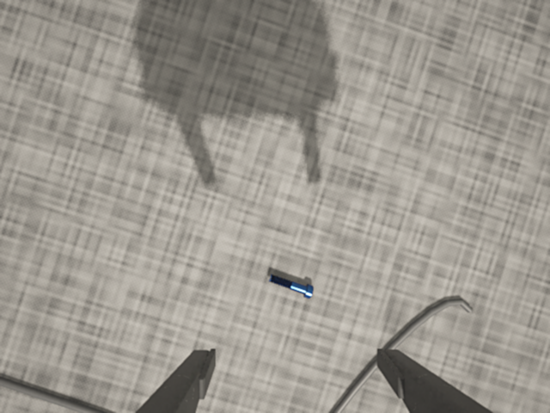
Query: State the distance between the gripper fingertips and the bolt.
[a] 93 mm
[b] 151 mm
[c] 57 mm
[d] 35 mm
Result: [a]
Query: Seen from my wrist camera, is point (221, 159) above or below my line, and how far?
[a] down by 84 mm
[b] up by 84 mm
Result: [b]
Query: Approach-axis distance from fingertips to point (221, 159), please.
[a] 99 mm
[b] 199 mm
[c] 49 mm
[d] 24 mm
Result: [a]
Query: Please estimate how far point (542, 298) lies ahead of the gripper tips along its pointing axis.
[a] 75 mm
[b] 148 mm
[c] 105 mm
Result: [c]
Query: How far to the left or right of where the gripper is pointing is point (542, 298)?
[a] left by 183 mm
[b] right by 183 mm
Result: [b]
Query: Is point (441, 303) inside 63 mm of the manipulator's finger tips?
[a] No
[b] Yes
Result: [a]
Query: How far to the left or right of where the gripper is pointing is point (221, 159)?
[a] left by 42 mm
[b] right by 42 mm
Result: [a]
